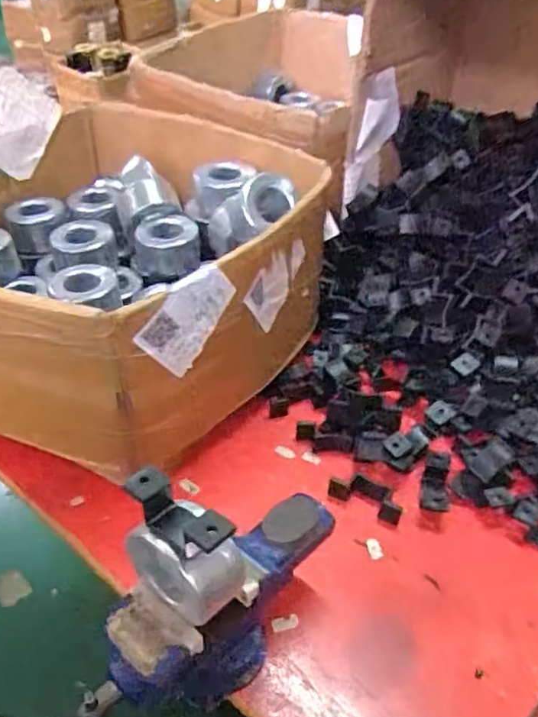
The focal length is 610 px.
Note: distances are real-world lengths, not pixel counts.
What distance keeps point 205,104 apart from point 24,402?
459mm

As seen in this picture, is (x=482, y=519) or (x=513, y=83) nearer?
(x=482, y=519)

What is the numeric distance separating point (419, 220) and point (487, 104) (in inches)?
8.81

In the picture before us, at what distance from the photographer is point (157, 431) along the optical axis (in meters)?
0.479

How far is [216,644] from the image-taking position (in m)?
0.369

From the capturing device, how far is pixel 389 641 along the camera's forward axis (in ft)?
1.352

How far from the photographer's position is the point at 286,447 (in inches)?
22.20

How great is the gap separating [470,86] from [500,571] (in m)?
0.572

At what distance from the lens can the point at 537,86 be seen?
814 mm

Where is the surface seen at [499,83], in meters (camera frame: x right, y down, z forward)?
(0.254, -0.292, 0.806)

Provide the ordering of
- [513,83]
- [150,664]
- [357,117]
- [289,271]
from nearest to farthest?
[150,664] < [289,271] < [357,117] < [513,83]

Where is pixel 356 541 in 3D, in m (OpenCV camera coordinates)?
(0.068, 0.154, 0.479)

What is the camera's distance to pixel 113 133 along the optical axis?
75.6 centimetres

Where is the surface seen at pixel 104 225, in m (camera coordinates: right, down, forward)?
(-0.168, -0.120, 0.635)

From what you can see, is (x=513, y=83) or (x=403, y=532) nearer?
(x=403, y=532)

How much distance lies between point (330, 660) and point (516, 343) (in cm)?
34.2

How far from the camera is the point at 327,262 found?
2.280 ft

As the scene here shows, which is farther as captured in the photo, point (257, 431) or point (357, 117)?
point (357, 117)

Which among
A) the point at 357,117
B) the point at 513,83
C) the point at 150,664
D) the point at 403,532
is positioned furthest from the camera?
the point at 513,83

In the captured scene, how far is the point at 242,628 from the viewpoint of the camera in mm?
384

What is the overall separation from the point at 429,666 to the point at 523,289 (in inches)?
14.47

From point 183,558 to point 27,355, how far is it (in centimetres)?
23.6

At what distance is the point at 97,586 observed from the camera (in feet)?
4.229
